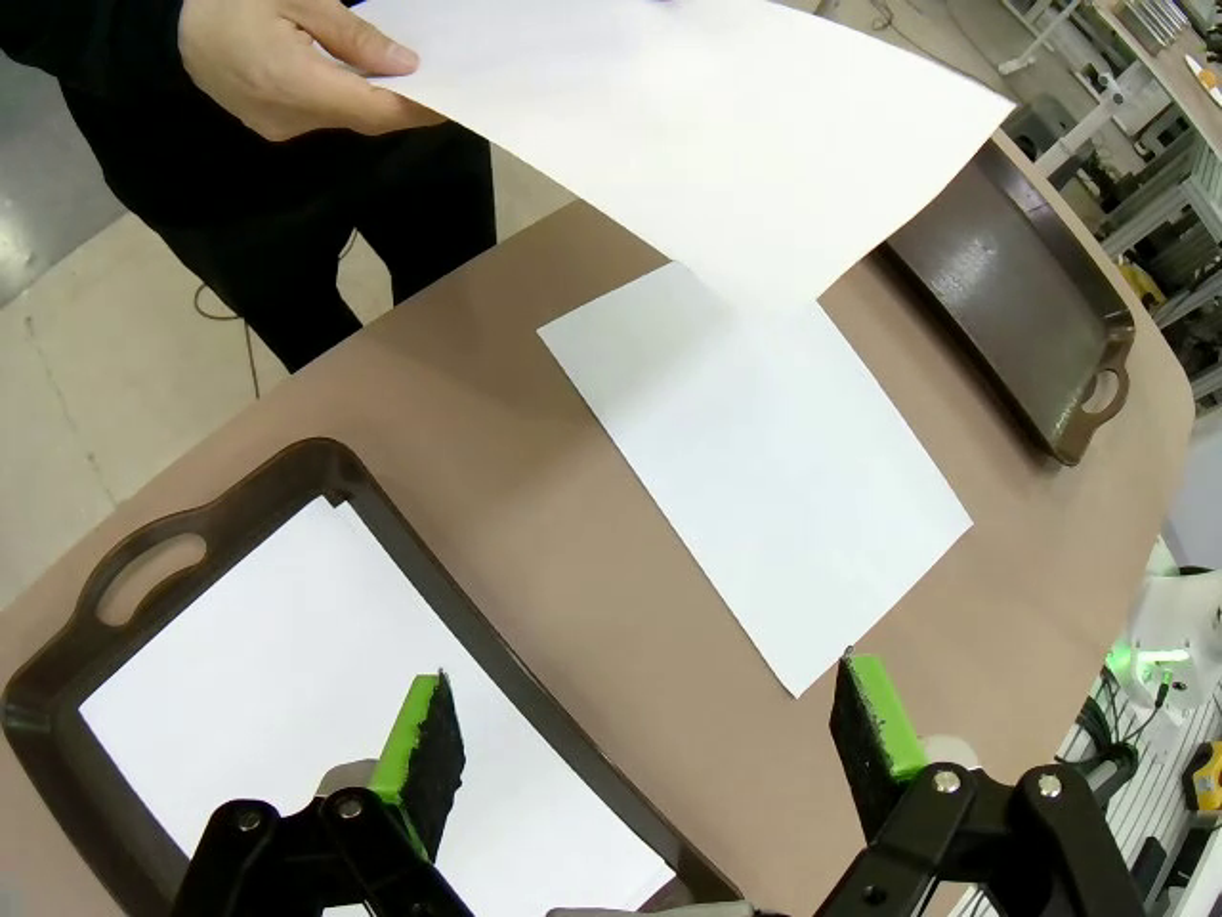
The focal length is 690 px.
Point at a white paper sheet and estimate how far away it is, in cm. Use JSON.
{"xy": [745, 411], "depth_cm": 47.2}
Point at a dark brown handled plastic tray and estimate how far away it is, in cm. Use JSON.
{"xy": [104, 816], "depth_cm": 28.7}
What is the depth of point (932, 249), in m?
0.571
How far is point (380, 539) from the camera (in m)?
0.380
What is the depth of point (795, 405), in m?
0.484
